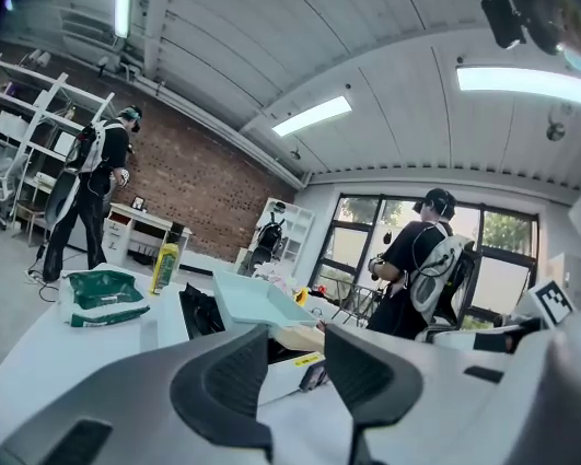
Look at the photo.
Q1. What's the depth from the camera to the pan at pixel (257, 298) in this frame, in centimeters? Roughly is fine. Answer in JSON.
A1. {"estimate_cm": 38}

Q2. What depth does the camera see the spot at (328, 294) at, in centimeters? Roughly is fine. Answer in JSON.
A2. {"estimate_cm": 305}

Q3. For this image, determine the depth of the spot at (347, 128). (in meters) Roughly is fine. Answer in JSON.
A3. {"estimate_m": 2.17}

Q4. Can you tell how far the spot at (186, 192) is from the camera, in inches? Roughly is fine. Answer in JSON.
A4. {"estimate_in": 106}

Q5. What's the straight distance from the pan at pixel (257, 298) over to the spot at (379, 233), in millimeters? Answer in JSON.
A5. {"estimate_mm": 2943}

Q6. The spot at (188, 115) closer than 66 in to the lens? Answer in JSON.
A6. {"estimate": false}

